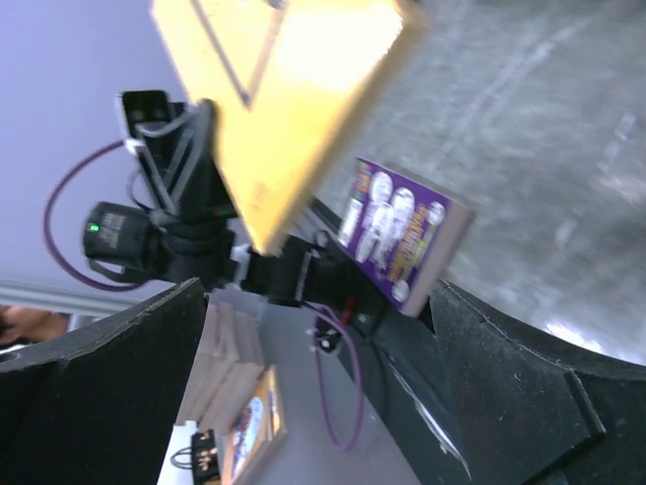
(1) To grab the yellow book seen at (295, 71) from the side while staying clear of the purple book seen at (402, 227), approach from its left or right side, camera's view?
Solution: left
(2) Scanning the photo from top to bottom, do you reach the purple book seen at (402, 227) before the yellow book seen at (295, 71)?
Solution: no
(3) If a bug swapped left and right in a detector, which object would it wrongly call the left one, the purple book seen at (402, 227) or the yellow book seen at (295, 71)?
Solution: the purple book
